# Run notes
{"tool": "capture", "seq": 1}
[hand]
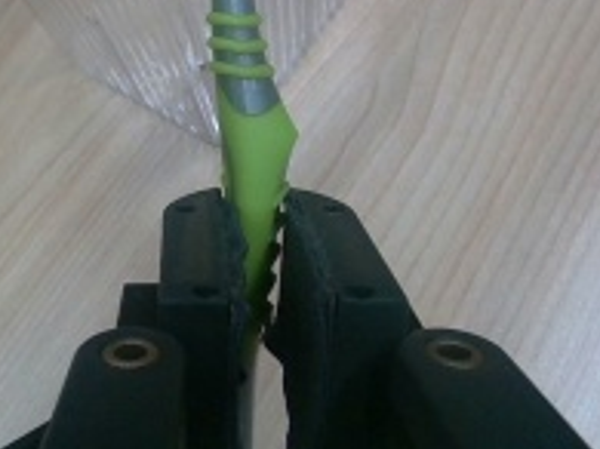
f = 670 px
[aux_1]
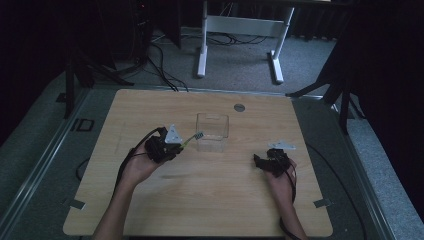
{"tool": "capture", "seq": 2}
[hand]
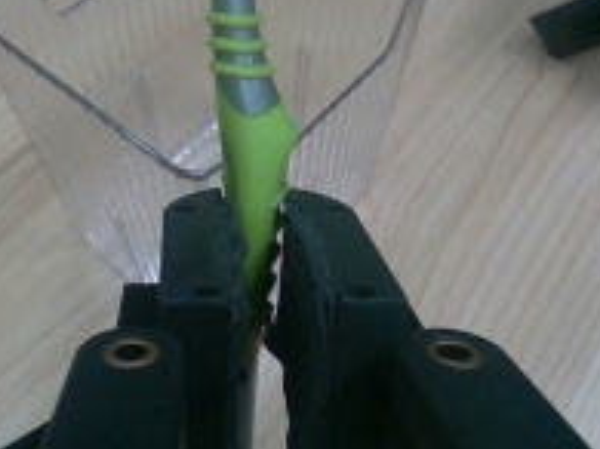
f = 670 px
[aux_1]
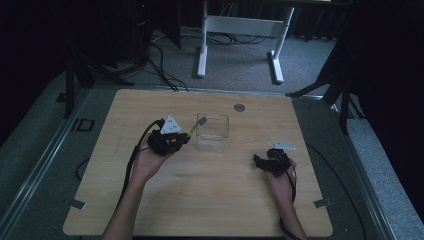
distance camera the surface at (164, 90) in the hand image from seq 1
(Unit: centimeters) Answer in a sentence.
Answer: From the lens, the surface at (164, 90) in the hand image from seq 1 is about 21.1 cm away.
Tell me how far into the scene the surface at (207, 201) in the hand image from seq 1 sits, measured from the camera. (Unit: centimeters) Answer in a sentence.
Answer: The camera sees the surface at (207, 201) in the hand image from seq 1 at a depth of 11.0 cm.
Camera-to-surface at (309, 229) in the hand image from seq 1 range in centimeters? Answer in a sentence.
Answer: Seen from the camera, the surface at (309, 229) in the hand image from seq 1 lies at a depth of 9.7 cm.
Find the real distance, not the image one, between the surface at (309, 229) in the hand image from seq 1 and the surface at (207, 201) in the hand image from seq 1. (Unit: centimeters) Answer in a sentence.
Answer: The surface at (207, 201) in the hand image from seq 1 lies at a distance from the surface at (309, 229) in the hand image from seq 1 of about 2.1 cm.
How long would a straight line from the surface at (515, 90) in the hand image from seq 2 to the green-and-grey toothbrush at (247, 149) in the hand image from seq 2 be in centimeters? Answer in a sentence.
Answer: The distance of the surface at (515, 90) in the hand image from seq 2 from the green-and-grey toothbrush at (247, 149) in the hand image from seq 2 is about 25.3 cm.
